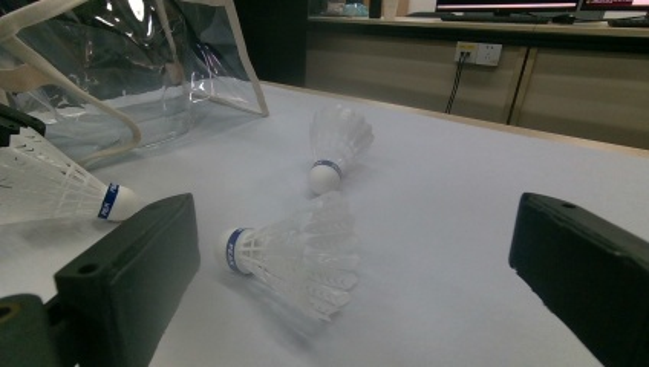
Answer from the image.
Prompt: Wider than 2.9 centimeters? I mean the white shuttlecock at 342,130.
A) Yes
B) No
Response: A) Yes

